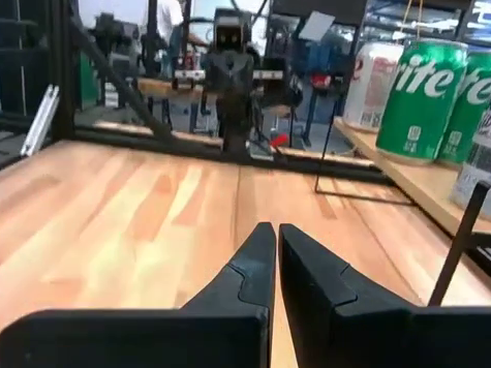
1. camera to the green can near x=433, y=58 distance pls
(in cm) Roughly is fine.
32 cm
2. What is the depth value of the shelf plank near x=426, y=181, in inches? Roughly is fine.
12 in
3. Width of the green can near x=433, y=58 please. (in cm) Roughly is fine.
6 cm
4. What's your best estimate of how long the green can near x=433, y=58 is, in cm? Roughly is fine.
12 cm
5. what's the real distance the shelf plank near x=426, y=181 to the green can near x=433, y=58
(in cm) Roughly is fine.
12 cm
